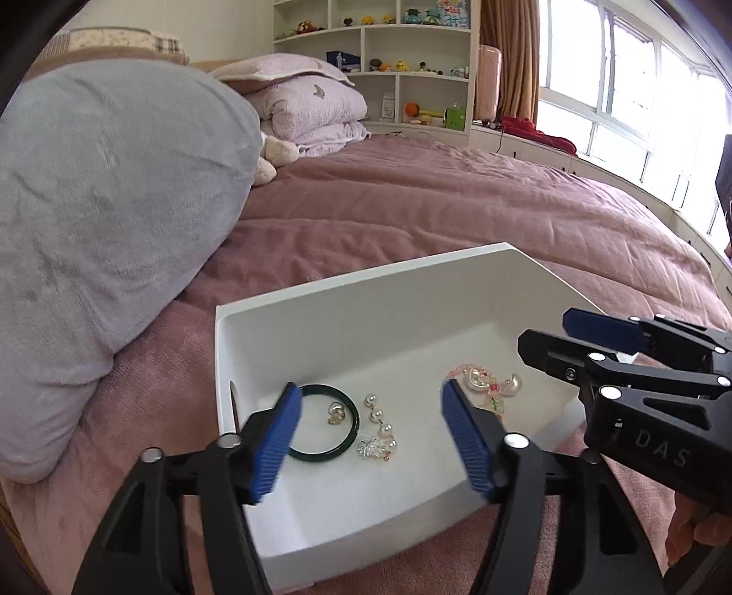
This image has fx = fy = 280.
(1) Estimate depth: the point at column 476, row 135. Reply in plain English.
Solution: The depth is 53.4 inches.
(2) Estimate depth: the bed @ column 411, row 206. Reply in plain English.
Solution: The depth is 18.6 inches.
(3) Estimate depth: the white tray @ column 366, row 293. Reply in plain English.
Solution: The depth is 8.6 inches.
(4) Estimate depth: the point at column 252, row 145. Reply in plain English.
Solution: The depth is 13.0 inches.
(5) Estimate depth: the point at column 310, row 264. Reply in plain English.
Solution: The depth is 14.8 inches.
